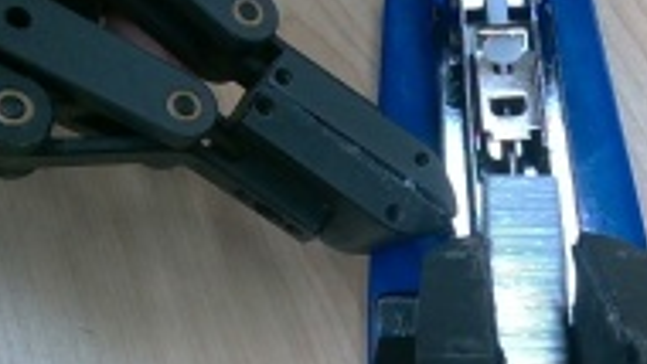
Query: What's the depth to the spot at <495, 151>? Round it. Spell it out.
Result: thirteen centimetres
Query: How much distance separates the camera from the spot at <440, 141>? Round it. Spell it out.
Result: fourteen centimetres
Query: What's the camera depth reading for the spot at <423, 66>? Round it. Spell it out.
Result: sixteen centimetres
